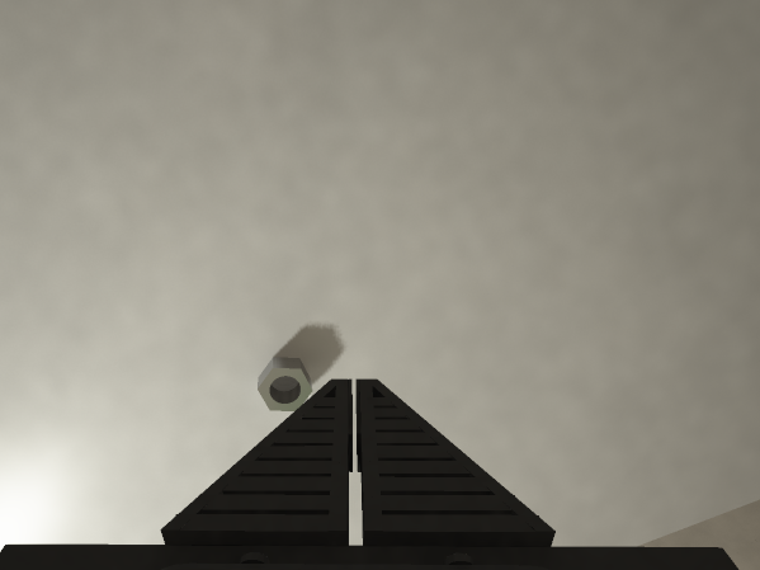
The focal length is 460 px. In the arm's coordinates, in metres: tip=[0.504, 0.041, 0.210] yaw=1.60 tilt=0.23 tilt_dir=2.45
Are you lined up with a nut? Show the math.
Nut: pixel (284, 396)
Spot straight below the gripper: (317, 281)
Gap right in the picture ≈ -0.021 m
Gap up in the picture ≈ -0.063 m
Picture right, in the arm's axes = (cos(yaw), sin(yaw)) = (cos(1.60), sin(1.60)) = (-0.029, 1.000)
Picture up, in the arm's axes = (-sin(yaw), cos(yaw)) = (-1.000, -0.029)
Move = gap right × picture right + gap up × picture up = -0.021 × (-0.029, 1.000) + (-0.063) × (-1.000, -0.029) = (0.064, -0.019) m
Goal = tip + move = (0.504, 0.041) + (0.064, -0.019) = (0.568, 0.022) m
Length of the move = √(0.064² + (-0.019)²) = 0.067 m
Lined up (within 0.02 m)? 0.067 ≥ 0.02, so no
